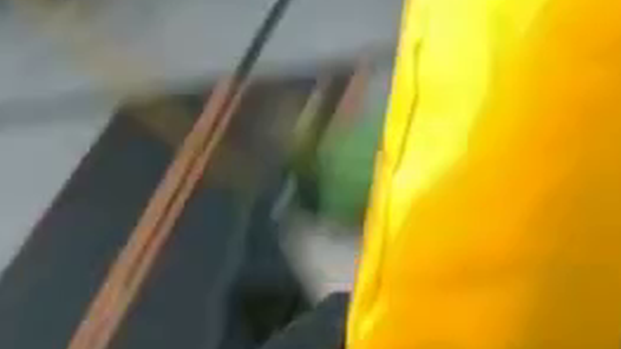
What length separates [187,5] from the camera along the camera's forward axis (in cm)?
363.9

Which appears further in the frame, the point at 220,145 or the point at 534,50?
the point at 220,145

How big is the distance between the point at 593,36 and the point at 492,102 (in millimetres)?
11

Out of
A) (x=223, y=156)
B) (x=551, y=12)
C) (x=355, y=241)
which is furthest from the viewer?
(x=223, y=156)

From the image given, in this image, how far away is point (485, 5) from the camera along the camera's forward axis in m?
0.07

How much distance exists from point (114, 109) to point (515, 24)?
10.266 feet

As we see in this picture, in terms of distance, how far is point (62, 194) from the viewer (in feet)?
8.94

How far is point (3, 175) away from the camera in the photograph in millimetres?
2996

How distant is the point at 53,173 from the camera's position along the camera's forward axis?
2.88 metres

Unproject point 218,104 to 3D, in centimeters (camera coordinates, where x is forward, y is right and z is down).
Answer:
(282.9, -32.2, -24.9)

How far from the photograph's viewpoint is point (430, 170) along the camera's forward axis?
7.3 centimetres

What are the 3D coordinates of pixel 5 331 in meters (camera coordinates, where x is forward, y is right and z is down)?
(2.233, -0.847, 0.443)

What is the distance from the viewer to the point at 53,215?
103.88 inches

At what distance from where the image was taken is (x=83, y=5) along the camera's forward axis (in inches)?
162.47

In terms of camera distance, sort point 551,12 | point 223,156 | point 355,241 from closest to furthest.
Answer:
point 551,12 < point 355,241 < point 223,156

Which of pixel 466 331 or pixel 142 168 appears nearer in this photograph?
pixel 466 331

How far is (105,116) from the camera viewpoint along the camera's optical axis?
3080 millimetres

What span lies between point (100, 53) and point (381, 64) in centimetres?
150.3

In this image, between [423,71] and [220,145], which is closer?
[423,71]

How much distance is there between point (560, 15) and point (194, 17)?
356.1 cm

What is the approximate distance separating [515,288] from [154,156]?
8.790 feet

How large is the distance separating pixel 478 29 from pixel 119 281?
2.25 metres

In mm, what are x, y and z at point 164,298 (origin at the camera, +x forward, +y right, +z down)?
(2073, -381, 330)
